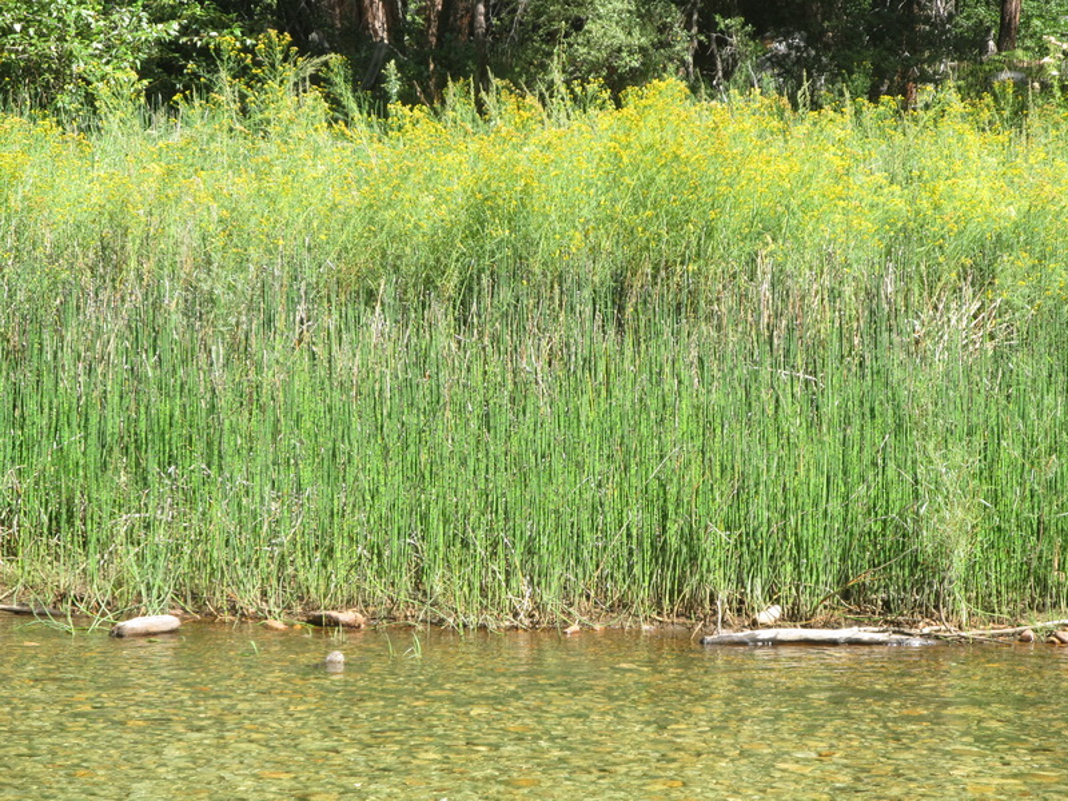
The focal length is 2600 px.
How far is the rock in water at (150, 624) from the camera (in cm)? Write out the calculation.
Endpoints: (110, 630), (181, 623)
Actual size ≈ 24.8 cm
Apparent size = √((181 − 110)² + (630 − 623)²) = 71 px
Distance = focal length × actual size ÷ apparent size = 2600 × 24.8 ÷ 71 = 908.2 cm
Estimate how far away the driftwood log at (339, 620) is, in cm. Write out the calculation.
Endpoints: (305, 617), (366, 620)
Actual size ≈ 21.9 cm
Apparent size = √((366 − 305)² + (620 − 617)²) = 61 px
Distance = focal length × actual size ÷ apparent size = 2600 × 21.9 ÷ 61 = 933.4 cm
